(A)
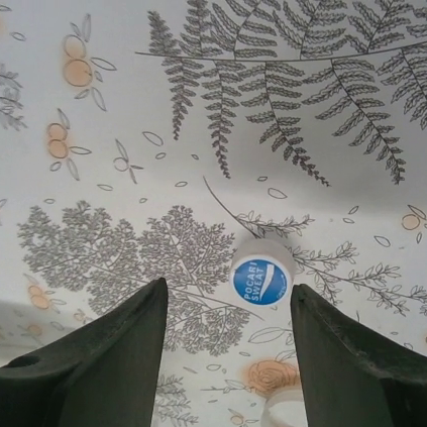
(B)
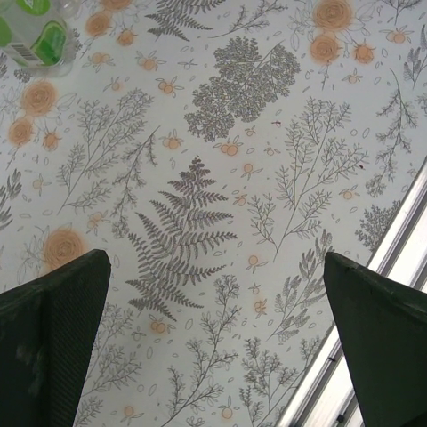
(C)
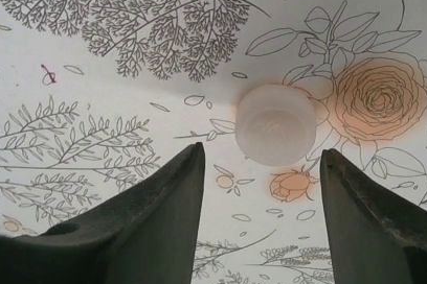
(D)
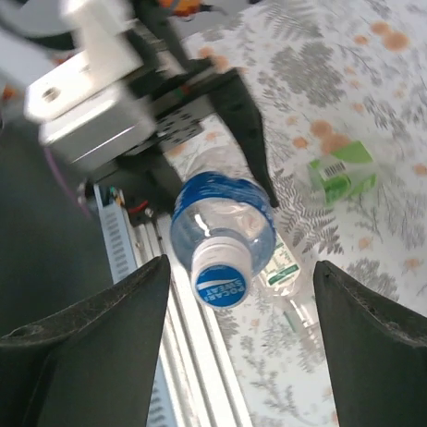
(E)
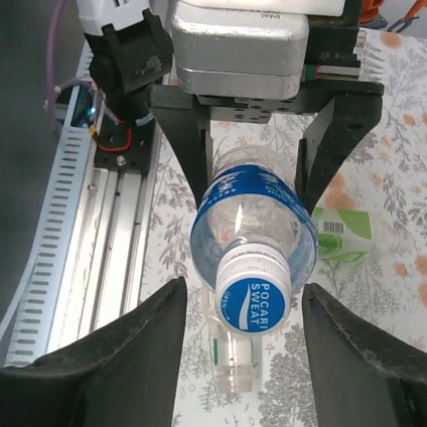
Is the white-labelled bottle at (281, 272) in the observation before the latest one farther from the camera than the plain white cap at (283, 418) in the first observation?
yes
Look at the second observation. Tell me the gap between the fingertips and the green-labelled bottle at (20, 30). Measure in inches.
11.9
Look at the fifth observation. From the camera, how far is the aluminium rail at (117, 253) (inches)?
18.8
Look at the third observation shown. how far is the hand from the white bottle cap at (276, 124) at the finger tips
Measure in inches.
0.6
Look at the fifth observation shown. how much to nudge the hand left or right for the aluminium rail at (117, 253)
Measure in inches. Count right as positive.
-6.2
